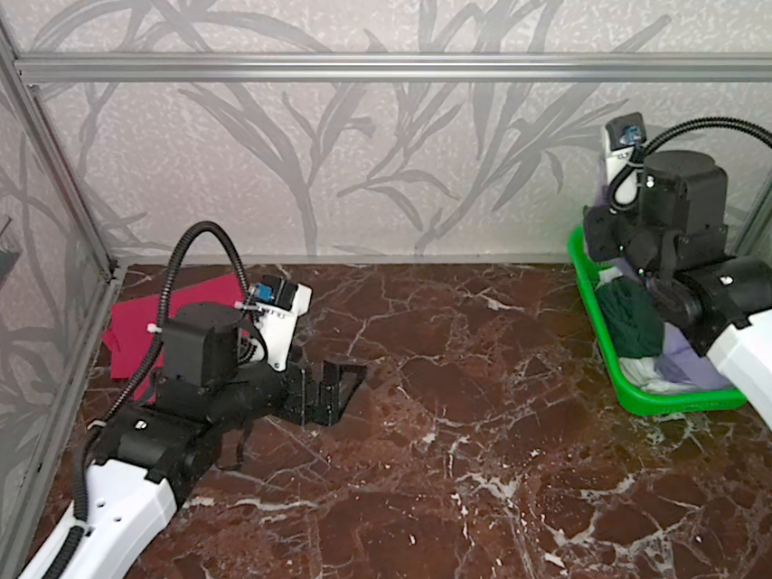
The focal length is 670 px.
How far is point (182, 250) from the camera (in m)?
0.575
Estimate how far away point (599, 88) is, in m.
1.031
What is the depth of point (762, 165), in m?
1.134
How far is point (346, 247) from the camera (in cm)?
126.2
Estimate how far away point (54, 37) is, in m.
0.952
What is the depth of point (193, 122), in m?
1.059
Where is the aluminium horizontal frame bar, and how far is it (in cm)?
(768, 66), 97.0 cm
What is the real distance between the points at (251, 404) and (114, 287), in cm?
72.7
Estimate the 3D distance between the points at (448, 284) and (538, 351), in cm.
20.9
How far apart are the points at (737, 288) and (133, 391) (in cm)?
51.7
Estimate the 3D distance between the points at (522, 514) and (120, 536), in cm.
59.2
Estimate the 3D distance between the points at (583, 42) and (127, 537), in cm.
87.8
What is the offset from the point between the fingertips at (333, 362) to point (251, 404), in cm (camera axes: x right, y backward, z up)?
-6.7, 12.7, -3.2
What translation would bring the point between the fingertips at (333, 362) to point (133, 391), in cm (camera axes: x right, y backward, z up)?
-15.9, 18.3, -1.3
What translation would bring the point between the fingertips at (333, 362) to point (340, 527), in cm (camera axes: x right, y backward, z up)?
-0.4, -14.8, -23.6
